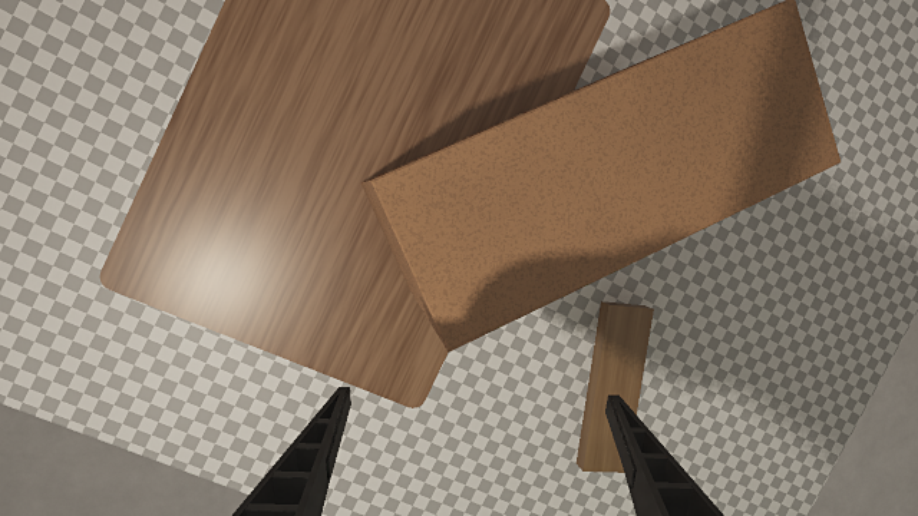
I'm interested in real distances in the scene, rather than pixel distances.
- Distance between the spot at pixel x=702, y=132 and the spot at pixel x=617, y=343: 187 mm
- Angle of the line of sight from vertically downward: 13°
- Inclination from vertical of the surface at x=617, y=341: 90°
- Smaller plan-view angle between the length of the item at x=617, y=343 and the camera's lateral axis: 83°
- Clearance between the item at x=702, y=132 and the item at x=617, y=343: 65 mm
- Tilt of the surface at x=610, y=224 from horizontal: 0°
